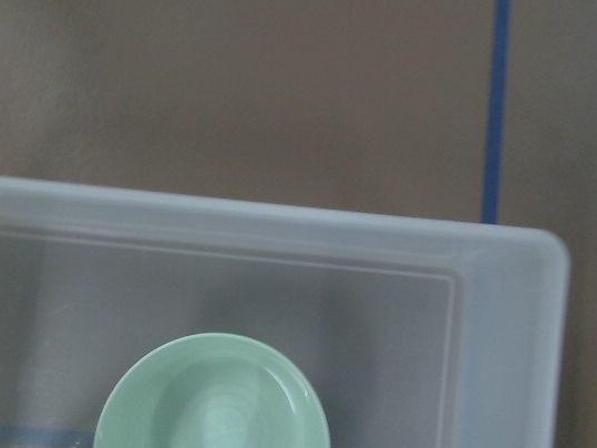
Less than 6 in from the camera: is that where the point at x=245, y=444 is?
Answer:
No
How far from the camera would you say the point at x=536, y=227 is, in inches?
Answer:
It's 12.4 in away.
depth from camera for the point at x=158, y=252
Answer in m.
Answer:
It's roughly 0.310 m from the lens.
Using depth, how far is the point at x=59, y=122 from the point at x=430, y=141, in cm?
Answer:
Somewhere around 23.1 cm.
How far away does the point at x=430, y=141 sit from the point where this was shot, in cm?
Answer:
The point at x=430, y=141 sits about 32.1 cm away.
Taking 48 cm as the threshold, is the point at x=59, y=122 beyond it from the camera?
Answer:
No
